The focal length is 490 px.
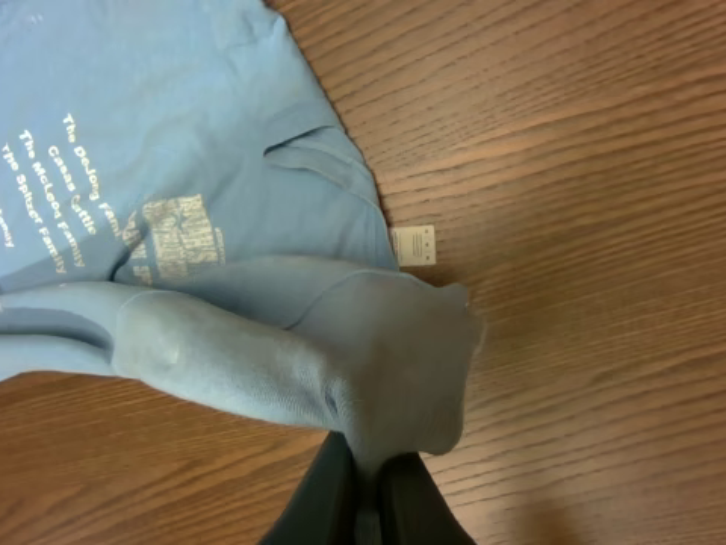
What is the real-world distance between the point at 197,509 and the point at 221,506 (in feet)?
0.072

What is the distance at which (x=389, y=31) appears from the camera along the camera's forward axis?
1.015ft

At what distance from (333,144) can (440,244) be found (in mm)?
97

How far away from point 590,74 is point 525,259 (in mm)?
116

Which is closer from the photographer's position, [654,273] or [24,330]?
[654,273]

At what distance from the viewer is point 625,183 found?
0.965ft

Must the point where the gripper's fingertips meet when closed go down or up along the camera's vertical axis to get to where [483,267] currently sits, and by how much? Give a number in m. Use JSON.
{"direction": "up", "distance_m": 0.038}

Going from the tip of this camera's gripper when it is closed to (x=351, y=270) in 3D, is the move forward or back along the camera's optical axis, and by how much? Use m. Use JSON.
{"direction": "forward", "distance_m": 0.232}

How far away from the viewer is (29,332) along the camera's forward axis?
0.389 m

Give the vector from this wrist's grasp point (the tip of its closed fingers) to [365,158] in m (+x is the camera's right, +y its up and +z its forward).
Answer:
(0.001, 0.110, 0.230)

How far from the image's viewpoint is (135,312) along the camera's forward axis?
1.102 ft

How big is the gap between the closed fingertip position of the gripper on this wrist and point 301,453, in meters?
0.293

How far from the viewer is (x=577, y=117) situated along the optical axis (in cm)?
29.4

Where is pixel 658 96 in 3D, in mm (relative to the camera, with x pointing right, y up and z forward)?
(173, 103, 283)

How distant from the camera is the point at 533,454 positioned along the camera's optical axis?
1.084 feet

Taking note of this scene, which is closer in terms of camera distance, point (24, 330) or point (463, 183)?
point (463, 183)

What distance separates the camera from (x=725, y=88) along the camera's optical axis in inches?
10.86

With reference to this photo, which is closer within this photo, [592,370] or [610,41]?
[610,41]

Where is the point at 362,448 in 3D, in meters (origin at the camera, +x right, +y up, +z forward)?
(0.000, -0.030, 0.082)

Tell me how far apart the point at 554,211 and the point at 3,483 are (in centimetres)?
50.6

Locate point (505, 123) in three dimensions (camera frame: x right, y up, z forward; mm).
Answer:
(89, 93, 303)

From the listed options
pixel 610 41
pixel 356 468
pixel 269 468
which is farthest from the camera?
pixel 269 468

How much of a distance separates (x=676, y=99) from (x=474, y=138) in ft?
0.384

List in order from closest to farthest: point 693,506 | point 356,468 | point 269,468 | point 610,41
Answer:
point 356,468 < point 610,41 < point 693,506 < point 269,468

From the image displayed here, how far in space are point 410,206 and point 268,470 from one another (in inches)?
8.88

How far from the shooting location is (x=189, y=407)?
380 millimetres

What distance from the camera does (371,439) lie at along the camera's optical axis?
0.083 meters
